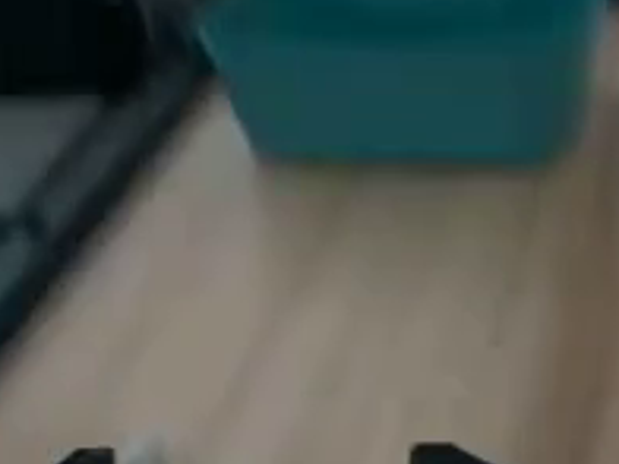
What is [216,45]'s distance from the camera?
1.788ft

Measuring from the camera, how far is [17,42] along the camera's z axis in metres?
2.57

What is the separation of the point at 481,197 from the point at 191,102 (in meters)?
0.22

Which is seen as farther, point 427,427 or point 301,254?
point 301,254

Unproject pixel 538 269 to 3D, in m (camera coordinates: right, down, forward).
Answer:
(0.101, 0.018, 0.484)

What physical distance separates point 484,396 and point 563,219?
12.2cm

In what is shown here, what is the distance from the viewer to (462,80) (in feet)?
1.69

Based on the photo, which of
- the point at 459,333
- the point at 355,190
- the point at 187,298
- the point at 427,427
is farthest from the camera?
the point at 355,190

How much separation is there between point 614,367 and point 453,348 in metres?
0.06

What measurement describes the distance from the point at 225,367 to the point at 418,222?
0.429ft

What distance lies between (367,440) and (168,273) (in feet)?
0.53

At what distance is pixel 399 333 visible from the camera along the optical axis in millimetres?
462

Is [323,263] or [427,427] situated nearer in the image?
[427,427]

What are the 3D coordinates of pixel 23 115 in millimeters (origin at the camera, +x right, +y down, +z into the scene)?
(-733, -299, 2567)

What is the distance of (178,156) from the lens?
2.037 feet

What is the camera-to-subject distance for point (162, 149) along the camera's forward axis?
0.63 metres

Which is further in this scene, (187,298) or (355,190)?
(355,190)

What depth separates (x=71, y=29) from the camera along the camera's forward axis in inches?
99.20

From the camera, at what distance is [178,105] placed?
0.65 metres

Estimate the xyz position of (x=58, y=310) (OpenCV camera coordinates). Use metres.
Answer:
(-0.130, 0.040, 0.513)

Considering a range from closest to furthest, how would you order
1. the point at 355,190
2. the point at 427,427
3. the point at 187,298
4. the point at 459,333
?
the point at 427,427 → the point at 459,333 → the point at 187,298 → the point at 355,190

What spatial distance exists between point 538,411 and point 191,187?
0.26m

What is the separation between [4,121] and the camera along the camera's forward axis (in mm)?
2552
